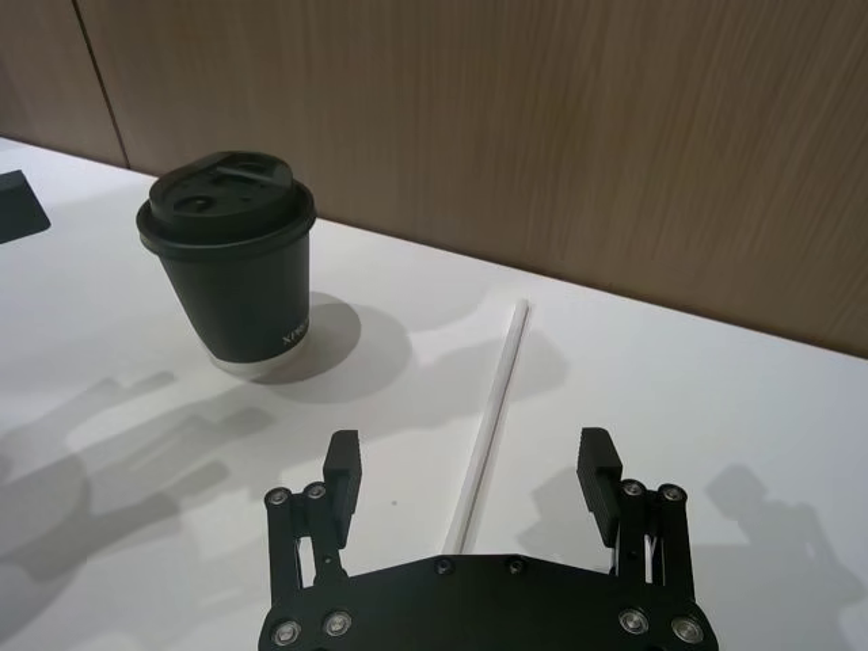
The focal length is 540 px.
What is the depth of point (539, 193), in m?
0.380
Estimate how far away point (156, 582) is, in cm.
22.0
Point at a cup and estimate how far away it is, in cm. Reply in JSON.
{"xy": [227, 220], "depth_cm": 24.8}
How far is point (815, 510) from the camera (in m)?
0.259
